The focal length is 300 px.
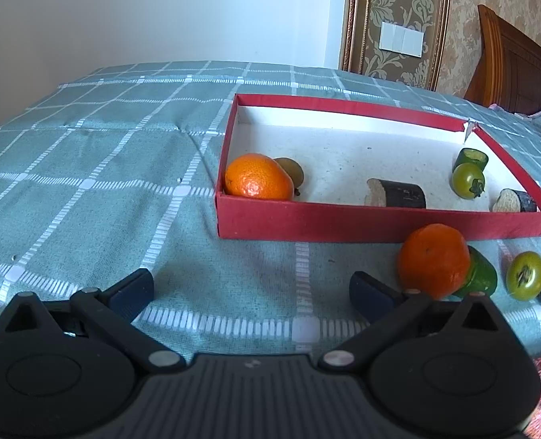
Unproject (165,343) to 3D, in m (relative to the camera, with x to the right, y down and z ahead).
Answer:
(-0.049, 0.059, 0.125)

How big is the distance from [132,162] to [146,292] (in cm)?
15.6

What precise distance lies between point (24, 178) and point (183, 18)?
0.680 m

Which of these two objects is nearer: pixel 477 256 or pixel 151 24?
pixel 477 256

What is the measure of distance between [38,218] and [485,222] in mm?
333

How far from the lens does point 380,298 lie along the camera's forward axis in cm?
11.0

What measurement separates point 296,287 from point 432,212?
9.6 centimetres

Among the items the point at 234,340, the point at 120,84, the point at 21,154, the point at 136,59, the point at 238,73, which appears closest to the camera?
the point at 234,340

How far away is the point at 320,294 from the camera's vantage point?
156 millimetres

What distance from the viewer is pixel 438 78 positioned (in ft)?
2.957

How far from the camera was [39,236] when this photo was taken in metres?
0.162

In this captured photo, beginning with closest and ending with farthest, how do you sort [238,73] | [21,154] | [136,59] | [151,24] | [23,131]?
[21,154] < [23,131] < [238,73] < [151,24] < [136,59]

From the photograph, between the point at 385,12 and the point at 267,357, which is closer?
the point at 267,357

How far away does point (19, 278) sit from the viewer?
132mm

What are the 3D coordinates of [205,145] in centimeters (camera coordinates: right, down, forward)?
(-6.2, -7.0, 27.2)

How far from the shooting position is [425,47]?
762mm

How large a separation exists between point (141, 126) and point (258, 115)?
0.434 feet

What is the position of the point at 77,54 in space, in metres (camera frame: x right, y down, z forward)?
(-0.555, -0.474, 0.626)

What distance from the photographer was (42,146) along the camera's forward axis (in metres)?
0.256

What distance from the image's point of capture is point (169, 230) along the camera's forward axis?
183mm

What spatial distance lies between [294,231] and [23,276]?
6.83 inches

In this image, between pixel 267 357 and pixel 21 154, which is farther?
pixel 21 154

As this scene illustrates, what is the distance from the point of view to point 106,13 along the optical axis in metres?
0.579
